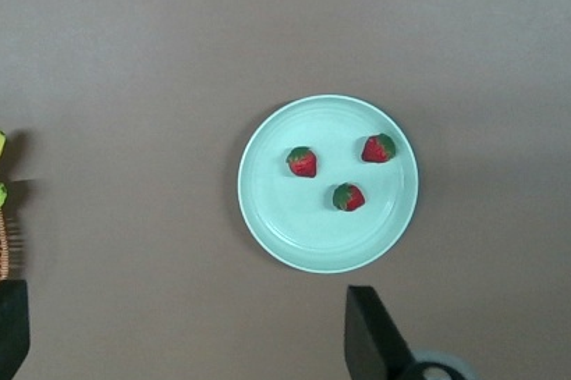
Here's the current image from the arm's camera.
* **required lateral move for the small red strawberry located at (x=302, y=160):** right
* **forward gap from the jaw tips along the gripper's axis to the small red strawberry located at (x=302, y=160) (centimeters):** 42.0
